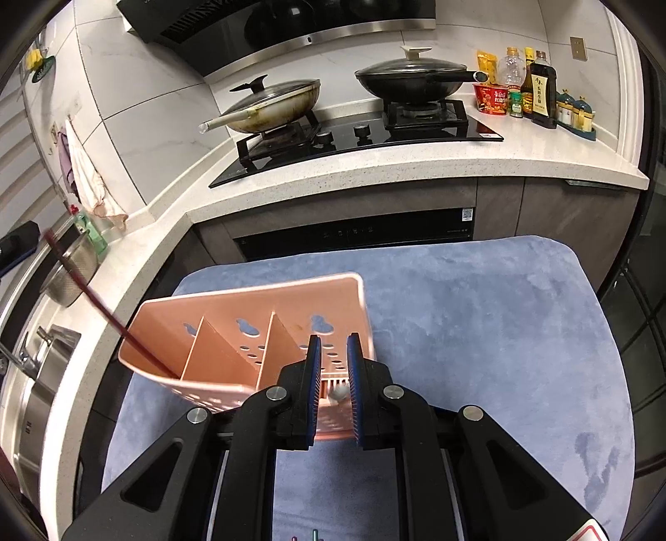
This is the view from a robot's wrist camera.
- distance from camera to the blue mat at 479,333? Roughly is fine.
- About 24cm.
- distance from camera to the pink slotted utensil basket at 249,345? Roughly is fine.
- About 20cm.
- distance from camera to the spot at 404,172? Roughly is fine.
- About 44cm.
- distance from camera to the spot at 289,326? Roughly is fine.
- About 17cm.
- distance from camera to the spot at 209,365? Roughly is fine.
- About 18cm.
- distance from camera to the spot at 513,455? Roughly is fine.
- About 4cm.
